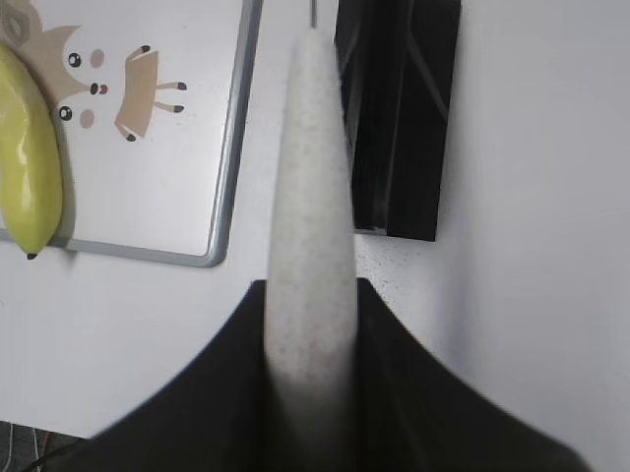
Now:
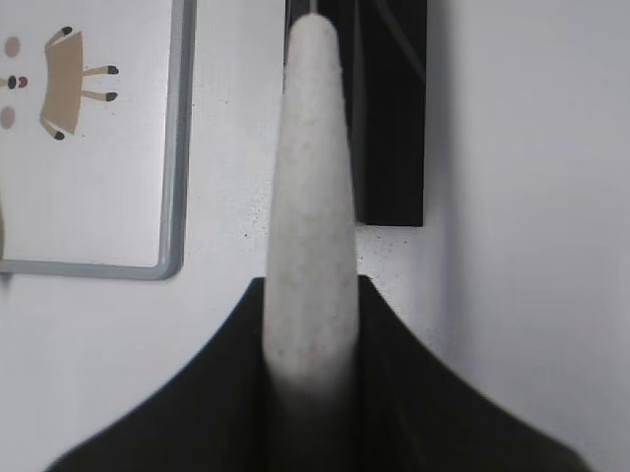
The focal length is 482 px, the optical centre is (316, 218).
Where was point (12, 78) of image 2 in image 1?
[94, 85]
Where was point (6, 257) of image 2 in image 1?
[74, 237]
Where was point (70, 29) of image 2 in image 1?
[148, 48]
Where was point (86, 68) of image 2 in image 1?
[159, 82]
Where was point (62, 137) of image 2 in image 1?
[133, 139]
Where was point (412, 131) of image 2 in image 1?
[433, 160]
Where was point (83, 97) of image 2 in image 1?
[154, 107]
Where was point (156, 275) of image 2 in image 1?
[203, 263]
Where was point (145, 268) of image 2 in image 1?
[194, 257]
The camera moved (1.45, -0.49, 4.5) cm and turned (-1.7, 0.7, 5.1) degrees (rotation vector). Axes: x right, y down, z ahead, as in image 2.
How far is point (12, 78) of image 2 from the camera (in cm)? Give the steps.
Match in image 1: (94, 85)
Lens distortion: small
Corrected for the turn = (94, 85) rotated by (1.7, -0.7, -5.1) degrees = (73, 90)
Shift in x = 73 − 12 = 61 px
Pixels from centre = 73 − 316 = -243 px
Depth = (focal length × move right − pixels from centre × move ahead) / shift = (482 × 1.45 − (-243) × 4.5) / 61 = (698.9 − (-1093.5)) / 61 = 1792.4 / 61 = 29.4 cm
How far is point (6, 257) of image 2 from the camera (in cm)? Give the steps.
Match in image 1: (74, 237)
Lens distortion: small
Corrected for the turn = (74, 237) rotated by (1.7, -0.7, -5.1) degrees = (69, 245)
Shift in x = 69 − 6 = 63 px
Pixels from centre = 69 − 316 = -247 px
Depth = (focal length × move right − pixels from centre × move ahead) / shift = (482 × 1.45 − (-247) × 4.5) / 63 = (698.9 − (-1111.5)) / 63 = 1810.4 / 63 = 28.7 cm
